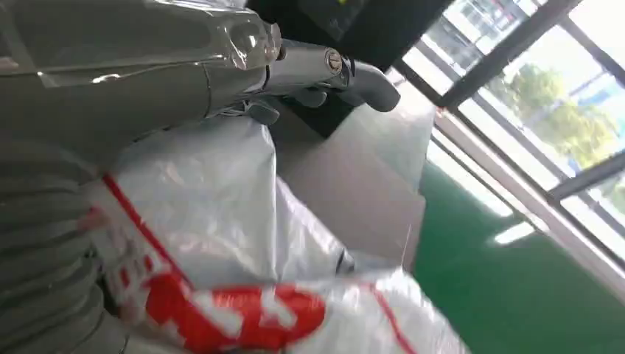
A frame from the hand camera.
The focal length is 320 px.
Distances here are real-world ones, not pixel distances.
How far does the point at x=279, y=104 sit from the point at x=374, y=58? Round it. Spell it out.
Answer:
Eleven centimetres.
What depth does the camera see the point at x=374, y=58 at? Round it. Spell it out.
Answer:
Twenty-eight centimetres.
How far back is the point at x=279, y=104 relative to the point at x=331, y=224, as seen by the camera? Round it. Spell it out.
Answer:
Eight centimetres.
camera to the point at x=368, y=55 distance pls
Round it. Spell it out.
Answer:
Twenty-eight centimetres.
